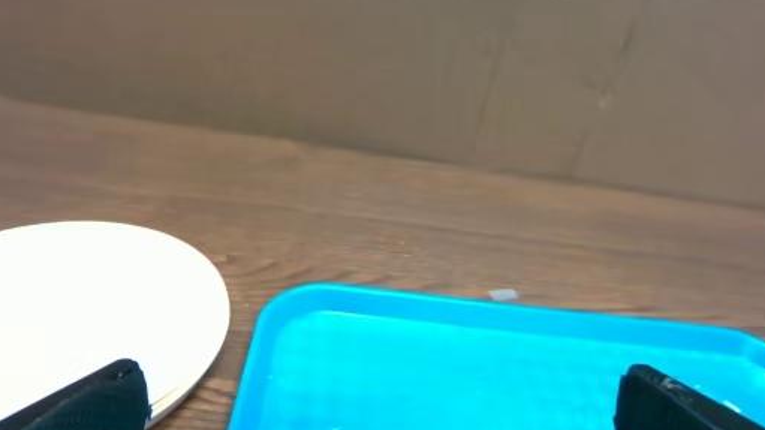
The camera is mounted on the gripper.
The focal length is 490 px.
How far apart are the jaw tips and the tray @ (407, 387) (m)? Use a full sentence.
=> From the fingertips, the distance to the tray @ (407, 387) comes to 0.221 m.
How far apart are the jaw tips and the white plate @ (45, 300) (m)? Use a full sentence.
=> From the fingertips, the distance to the white plate @ (45, 300) comes to 0.291 m.
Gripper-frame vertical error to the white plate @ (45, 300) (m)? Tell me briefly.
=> Shift 0.107 m down.
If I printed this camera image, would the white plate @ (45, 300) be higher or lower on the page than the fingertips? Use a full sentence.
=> The white plate @ (45, 300) is higher in the camera image.
